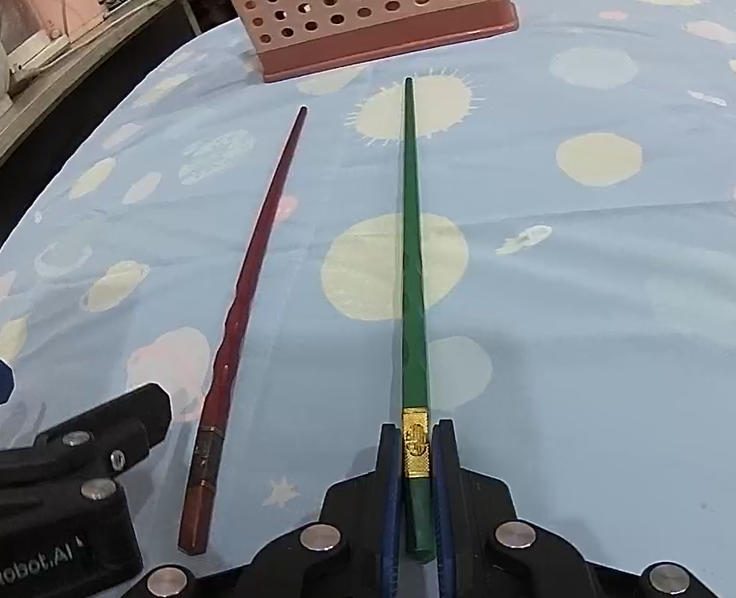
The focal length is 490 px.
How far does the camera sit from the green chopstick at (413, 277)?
About 16.3 centimetres.
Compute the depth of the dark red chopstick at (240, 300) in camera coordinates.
18.6 centimetres or so.
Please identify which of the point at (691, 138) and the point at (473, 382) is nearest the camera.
It looks like the point at (473, 382) is nearer.
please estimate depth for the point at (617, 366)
The depth is 12.4 centimetres.
